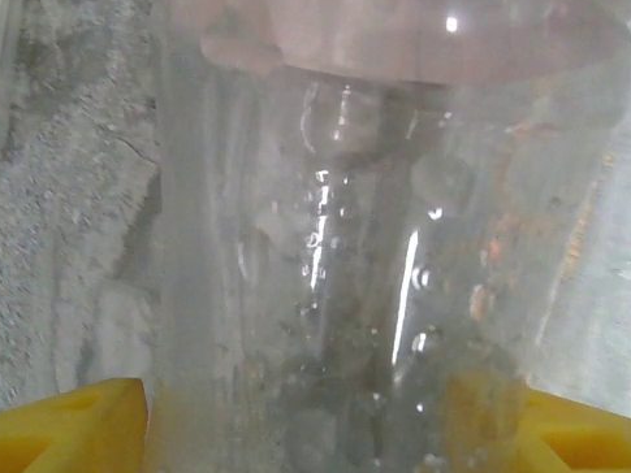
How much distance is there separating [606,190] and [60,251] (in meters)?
0.12

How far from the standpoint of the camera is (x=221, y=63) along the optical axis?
0.11m

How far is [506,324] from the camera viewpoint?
10.8 cm

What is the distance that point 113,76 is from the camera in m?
0.12

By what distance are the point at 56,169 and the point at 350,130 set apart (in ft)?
0.23

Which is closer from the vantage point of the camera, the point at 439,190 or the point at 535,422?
the point at 535,422

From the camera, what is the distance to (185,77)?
0.11 metres

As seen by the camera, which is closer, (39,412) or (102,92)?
(39,412)

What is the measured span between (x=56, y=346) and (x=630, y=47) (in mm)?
143

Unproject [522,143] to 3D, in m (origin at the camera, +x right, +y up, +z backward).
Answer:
(0.043, 0.019, -0.107)

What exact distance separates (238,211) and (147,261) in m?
0.03

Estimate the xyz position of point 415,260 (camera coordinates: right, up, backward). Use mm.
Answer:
(21, -5, -108)

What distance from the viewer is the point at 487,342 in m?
0.11

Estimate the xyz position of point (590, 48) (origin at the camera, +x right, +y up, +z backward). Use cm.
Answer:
(5.5, 3.8, -10.3)

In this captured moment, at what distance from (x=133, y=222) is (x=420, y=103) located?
0.231ft

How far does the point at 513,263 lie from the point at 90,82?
0.10 m

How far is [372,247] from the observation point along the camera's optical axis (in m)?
0.11

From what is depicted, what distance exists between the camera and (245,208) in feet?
0.37

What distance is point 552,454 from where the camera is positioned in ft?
0.21

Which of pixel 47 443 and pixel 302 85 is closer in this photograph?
pixel 47 443

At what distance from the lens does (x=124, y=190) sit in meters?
0.12
